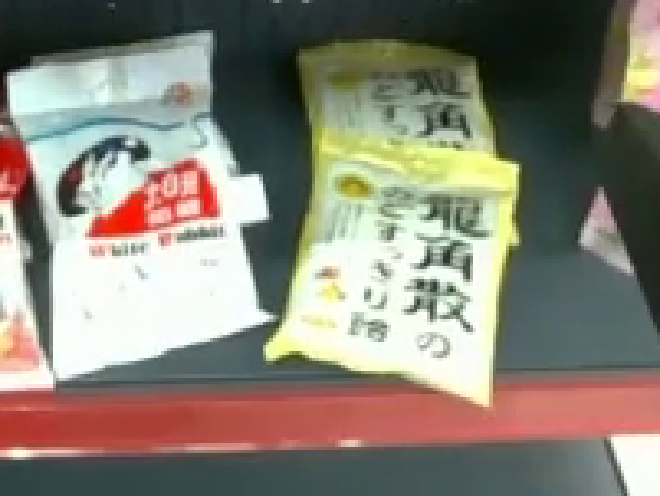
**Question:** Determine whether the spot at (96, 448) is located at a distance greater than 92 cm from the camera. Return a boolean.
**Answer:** false

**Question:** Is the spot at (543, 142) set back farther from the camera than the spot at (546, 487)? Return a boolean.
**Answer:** false

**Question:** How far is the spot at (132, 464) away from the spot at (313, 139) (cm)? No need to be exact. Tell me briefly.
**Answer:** Just about 42 cm.

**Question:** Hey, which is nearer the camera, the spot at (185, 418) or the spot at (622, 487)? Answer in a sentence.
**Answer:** Pretty sure it's the spot at (185, 418).

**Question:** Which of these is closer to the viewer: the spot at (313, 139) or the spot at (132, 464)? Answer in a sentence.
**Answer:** The spot at (313, 139) is in front.

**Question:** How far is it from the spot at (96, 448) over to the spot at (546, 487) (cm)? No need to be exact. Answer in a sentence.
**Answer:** It comes to 56 cm.

